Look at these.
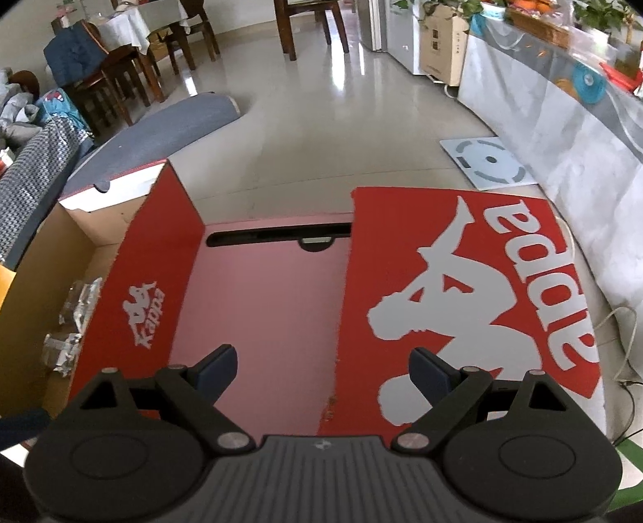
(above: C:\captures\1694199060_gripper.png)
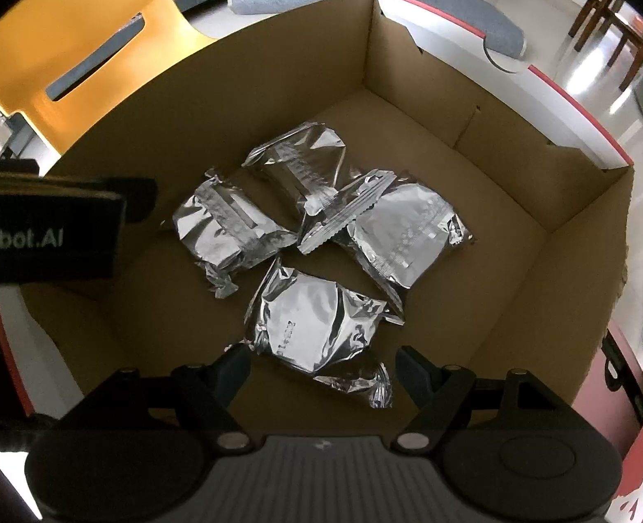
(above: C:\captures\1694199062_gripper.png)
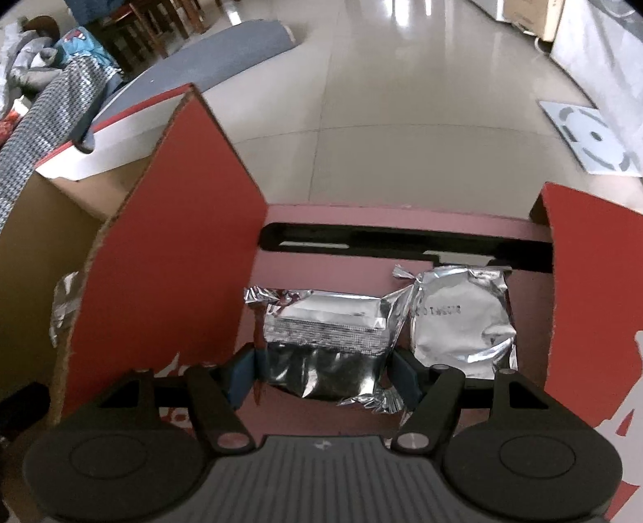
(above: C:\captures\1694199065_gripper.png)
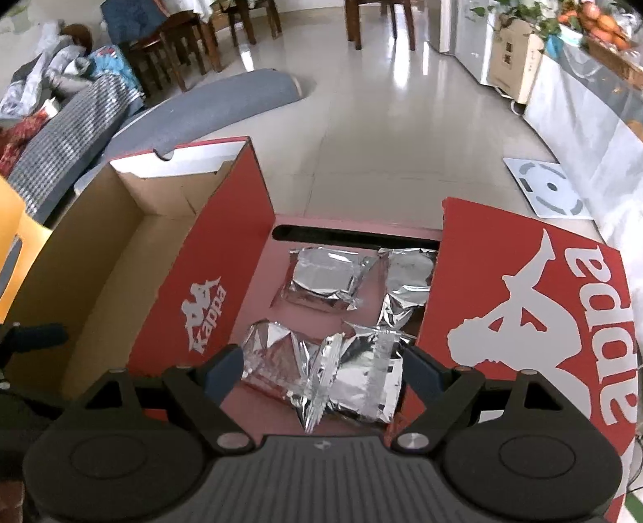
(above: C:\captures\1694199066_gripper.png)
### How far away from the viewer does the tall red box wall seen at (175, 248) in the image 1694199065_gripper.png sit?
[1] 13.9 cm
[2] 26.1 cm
1

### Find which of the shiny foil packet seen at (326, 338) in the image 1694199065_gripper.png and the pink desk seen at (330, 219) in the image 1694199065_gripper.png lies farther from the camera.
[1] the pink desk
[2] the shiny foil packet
1

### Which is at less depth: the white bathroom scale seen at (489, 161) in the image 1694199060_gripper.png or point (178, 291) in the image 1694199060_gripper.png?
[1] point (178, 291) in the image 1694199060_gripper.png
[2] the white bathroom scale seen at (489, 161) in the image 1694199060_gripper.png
1

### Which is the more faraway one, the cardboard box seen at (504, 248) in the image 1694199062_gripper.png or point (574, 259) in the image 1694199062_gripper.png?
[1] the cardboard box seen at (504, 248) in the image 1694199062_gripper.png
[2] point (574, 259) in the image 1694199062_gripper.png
1

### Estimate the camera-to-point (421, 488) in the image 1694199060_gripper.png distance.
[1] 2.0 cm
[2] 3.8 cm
2

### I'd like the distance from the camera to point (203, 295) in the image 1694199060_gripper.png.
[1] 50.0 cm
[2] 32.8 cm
2

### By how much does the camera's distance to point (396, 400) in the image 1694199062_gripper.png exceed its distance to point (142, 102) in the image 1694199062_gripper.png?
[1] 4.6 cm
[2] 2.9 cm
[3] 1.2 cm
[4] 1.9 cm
1

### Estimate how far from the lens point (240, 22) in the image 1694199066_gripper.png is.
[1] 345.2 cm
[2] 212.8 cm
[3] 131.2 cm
2

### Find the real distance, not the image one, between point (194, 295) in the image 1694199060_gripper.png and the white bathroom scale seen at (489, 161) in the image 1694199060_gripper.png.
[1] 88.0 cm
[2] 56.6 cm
1

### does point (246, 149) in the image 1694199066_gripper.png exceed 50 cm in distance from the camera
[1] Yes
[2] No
2

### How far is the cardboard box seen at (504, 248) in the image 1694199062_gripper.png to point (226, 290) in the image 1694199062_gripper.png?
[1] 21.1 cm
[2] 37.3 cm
1

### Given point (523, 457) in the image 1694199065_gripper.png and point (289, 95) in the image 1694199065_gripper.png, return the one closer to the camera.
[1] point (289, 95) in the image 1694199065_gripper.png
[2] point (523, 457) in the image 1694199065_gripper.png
2

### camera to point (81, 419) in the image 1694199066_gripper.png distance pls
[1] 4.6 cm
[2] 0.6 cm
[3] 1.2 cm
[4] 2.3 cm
1

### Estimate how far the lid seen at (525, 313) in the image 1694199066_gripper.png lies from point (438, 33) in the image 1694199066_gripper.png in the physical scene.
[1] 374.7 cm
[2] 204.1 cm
2

